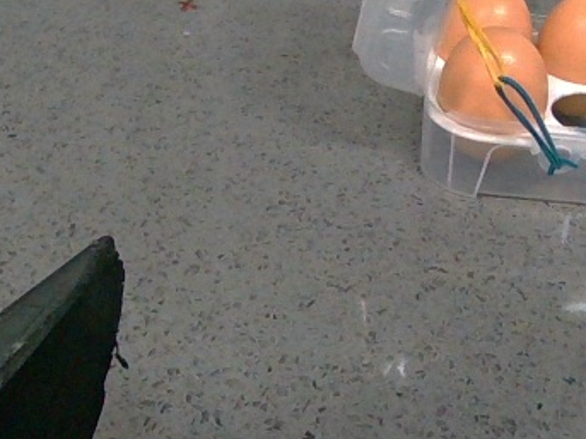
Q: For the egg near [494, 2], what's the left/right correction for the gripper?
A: right 5.7 centimeters
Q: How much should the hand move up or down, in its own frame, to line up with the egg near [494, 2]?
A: down 3.2 centimeters
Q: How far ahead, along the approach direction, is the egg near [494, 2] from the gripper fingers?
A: 19.8 centimeters
